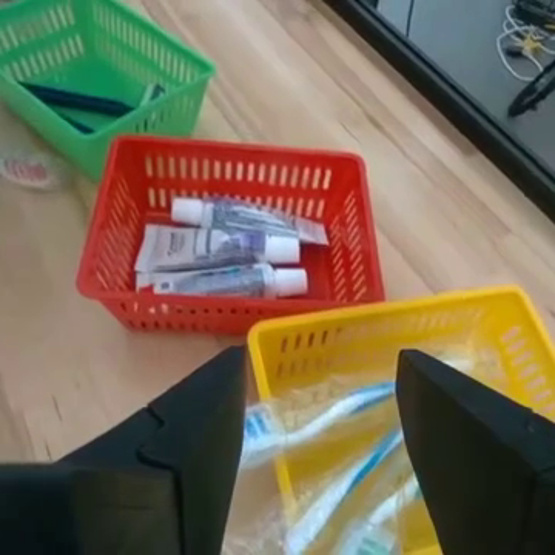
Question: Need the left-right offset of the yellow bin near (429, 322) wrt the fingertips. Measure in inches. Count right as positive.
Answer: 2.6

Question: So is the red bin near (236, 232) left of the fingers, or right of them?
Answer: left

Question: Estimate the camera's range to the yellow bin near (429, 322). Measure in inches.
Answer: 10.5

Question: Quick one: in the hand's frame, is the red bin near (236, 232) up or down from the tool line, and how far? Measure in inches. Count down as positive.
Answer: 0.9

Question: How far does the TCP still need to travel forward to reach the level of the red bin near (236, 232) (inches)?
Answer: 7.8

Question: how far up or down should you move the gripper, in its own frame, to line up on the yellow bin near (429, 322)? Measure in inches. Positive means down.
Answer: 2.3

